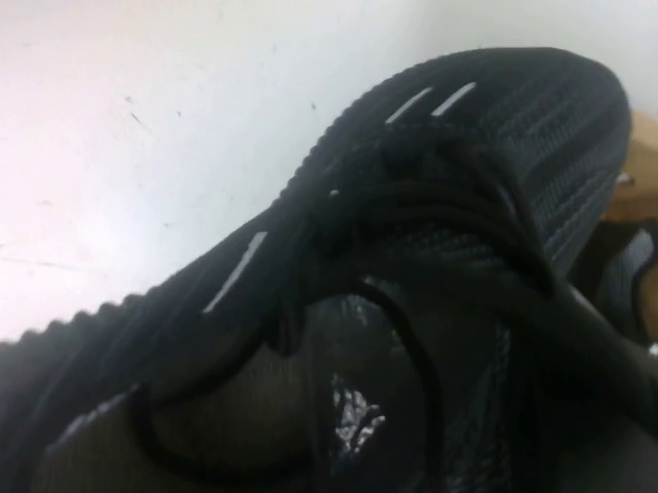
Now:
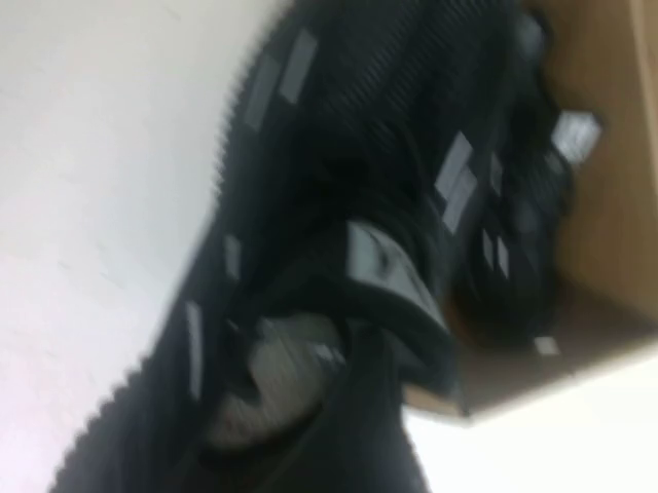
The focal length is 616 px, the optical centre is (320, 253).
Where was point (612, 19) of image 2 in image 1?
out of view
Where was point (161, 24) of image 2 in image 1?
[305, 121]
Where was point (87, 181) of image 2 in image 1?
[183, 233]
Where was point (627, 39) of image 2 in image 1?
out of view
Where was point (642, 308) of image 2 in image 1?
out of view
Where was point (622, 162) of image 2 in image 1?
out of view
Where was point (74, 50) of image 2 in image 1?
[222, 116]
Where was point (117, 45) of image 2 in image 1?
[260, 125]
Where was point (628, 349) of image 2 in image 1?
out of view
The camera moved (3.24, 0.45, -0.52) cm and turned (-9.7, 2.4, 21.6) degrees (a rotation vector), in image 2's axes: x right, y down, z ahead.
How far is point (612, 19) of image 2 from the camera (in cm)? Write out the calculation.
In image 1: out of view, so can't triangulate
Estimated depth ~ 46.9 cm
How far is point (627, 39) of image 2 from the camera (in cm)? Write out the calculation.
In image 1: out of view, so can't triangulate
Estimated depth ~ 46.2 cm
